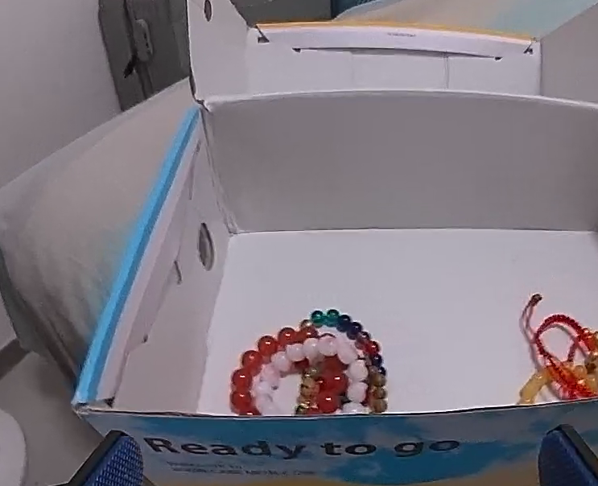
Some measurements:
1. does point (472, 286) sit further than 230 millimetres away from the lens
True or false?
True.
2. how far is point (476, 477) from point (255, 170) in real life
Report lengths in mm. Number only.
259
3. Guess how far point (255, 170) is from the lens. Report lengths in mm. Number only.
366
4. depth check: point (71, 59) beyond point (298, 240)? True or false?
True.
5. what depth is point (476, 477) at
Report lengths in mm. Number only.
194
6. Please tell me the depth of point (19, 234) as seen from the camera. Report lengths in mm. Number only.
498
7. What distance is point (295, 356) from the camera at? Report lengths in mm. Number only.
293
